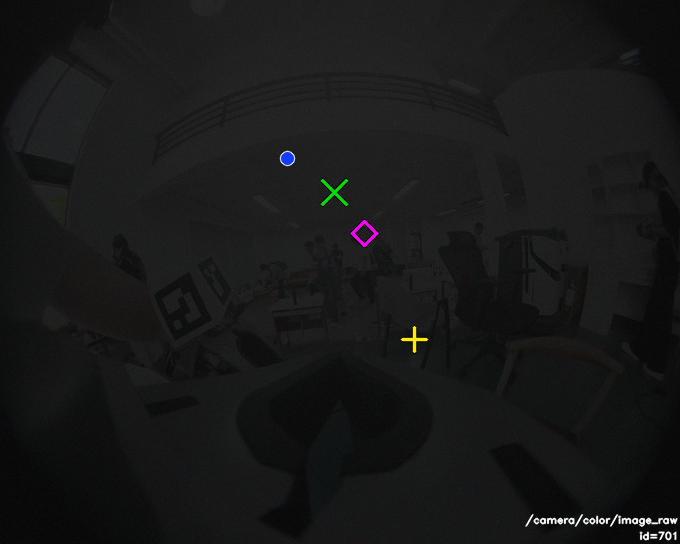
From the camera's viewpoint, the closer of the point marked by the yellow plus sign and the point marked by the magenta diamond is the point marked by the yellow plus sign.
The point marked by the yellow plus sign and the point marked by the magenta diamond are 3.8 meters apart.
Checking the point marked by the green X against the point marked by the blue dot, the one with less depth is the point marked by the blue dot.
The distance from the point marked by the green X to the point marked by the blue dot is 1.8 meters.
